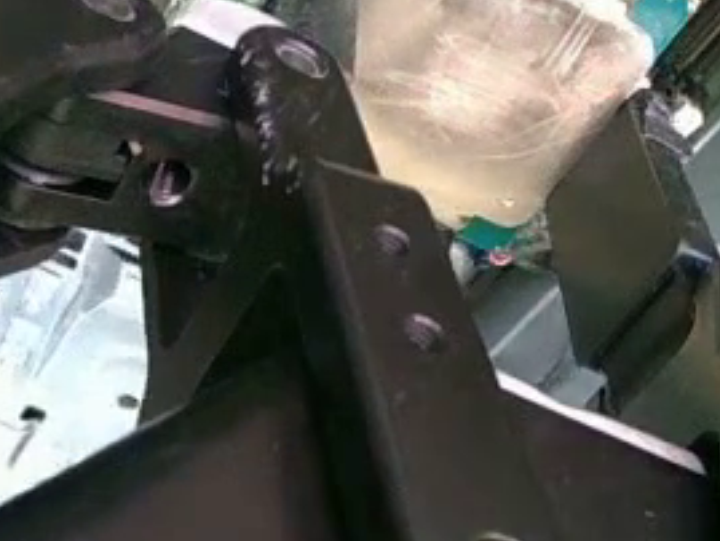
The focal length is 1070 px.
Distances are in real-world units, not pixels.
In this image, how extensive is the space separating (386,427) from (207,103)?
1.95 inches

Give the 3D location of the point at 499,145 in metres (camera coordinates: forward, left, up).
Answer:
(0.152, -0.020, 0.018)

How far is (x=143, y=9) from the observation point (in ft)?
0.345

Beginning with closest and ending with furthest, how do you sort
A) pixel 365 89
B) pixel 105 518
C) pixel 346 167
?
pixel 105 518
pixel 346 167
pixel 365 89

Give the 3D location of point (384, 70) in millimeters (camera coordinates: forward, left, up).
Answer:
(144, -3, 27)

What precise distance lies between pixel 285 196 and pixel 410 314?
0.018 meters

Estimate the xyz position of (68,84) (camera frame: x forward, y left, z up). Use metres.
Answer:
(0.094, 0.026, 0.017)

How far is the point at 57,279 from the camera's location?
1.109ft

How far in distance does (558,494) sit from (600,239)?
6.4cm

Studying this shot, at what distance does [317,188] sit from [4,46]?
2.9 cm

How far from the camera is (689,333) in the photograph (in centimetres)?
11.6

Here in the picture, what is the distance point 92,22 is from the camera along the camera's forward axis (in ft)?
0.323

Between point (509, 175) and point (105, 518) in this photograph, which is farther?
point (509, 175)

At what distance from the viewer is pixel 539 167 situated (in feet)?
0.506

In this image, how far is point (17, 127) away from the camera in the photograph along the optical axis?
0.319 feet

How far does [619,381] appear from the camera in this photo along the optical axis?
125 millimetres

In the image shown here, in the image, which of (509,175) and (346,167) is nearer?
(346,167)

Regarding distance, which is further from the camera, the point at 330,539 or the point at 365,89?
the point at 365,89

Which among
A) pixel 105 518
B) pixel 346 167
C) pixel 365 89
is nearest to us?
pixel 105 518

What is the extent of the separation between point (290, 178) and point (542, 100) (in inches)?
2.53

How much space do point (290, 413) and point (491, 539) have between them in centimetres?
1.8

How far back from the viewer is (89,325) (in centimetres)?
28.2

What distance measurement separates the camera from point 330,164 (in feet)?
0.311
